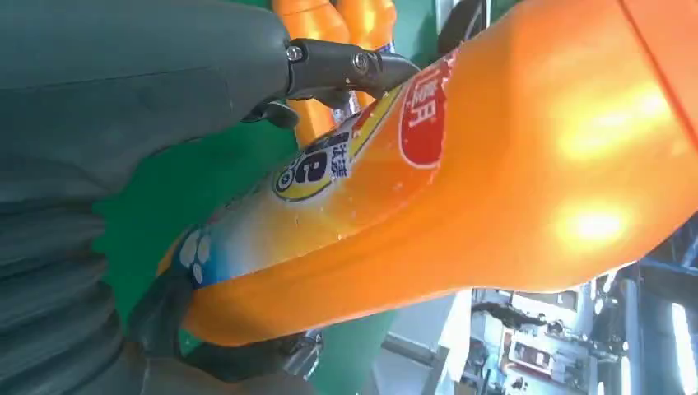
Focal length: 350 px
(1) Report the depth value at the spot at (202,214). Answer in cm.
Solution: Close to 30.5cm.
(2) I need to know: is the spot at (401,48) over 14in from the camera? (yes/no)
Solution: yes
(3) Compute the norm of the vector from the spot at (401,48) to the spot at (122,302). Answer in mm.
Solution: The distance is about 530mm.
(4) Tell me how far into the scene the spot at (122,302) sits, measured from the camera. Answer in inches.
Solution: 10.2in or so.
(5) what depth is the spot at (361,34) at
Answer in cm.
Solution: It's about 39.3cm away.
